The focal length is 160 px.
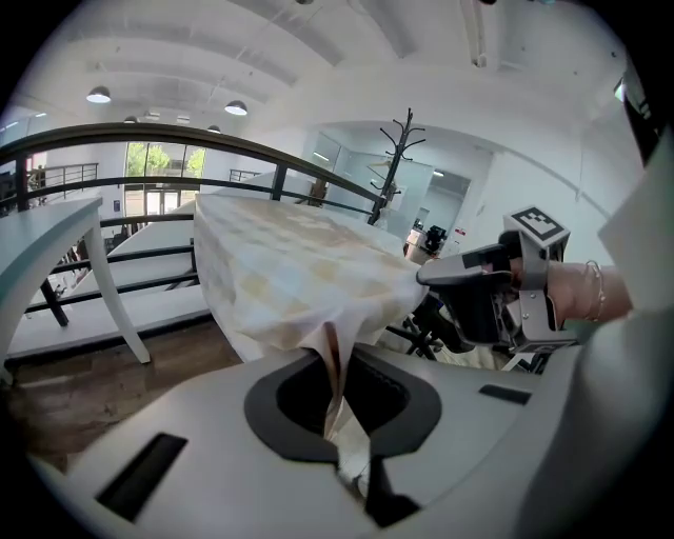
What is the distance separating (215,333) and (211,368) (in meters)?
0.222

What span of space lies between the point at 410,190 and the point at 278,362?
4229 millimetres

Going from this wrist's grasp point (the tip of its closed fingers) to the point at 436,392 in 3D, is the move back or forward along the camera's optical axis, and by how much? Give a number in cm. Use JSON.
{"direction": "back", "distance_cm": 6.2}

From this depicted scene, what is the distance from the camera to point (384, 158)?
3481 mm

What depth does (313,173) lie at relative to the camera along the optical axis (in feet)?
3.202

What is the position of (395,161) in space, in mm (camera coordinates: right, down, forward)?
(457, -828, 1069)

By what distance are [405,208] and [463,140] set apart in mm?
2103

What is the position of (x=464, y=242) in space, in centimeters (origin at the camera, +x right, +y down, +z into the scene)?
(218.6, -42.5, 227.9)

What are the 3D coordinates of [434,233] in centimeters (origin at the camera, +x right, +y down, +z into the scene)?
(354.5, -125.0, 520.6)

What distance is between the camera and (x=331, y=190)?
4218 millimetres

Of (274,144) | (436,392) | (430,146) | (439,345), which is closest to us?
(436,392)

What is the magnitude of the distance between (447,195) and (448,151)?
222.9 cm

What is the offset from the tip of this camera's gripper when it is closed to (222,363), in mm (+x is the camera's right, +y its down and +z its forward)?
(-582, 432, 519)

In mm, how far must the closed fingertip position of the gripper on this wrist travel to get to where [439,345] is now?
1387

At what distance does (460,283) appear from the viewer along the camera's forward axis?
5.83 inches

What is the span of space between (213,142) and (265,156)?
0.276 metres

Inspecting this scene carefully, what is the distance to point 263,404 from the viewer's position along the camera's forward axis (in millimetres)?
45

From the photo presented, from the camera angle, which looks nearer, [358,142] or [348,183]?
[348,183]

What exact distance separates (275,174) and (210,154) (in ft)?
19.439

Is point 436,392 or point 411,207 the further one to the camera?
point 411,207

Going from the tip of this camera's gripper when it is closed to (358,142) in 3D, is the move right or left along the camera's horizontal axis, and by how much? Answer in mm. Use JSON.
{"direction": "right", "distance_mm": 562}

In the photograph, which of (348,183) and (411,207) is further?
(411,207)

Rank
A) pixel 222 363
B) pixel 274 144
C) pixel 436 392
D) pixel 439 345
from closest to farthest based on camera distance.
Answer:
pixel 436 392 < pixel 222 363 < pixel 439 345 < pixel 274 144

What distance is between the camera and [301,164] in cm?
87.0

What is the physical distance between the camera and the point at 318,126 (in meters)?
2.692

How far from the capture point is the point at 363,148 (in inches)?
142.49

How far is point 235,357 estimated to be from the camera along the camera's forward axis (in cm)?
68.4
